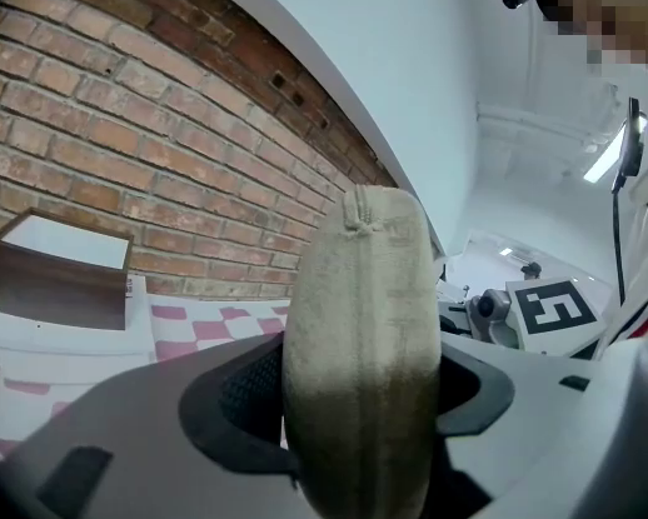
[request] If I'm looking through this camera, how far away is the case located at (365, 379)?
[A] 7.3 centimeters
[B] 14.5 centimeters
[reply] A
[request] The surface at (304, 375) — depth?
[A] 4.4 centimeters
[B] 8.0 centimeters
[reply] B
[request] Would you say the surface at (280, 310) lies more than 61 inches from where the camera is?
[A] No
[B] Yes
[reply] A
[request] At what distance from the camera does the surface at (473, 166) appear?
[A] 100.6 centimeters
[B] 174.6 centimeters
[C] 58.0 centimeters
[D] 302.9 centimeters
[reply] B
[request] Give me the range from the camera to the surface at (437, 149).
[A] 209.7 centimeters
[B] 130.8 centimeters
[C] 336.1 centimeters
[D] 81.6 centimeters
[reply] D
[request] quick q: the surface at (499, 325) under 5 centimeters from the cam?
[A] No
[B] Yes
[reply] A
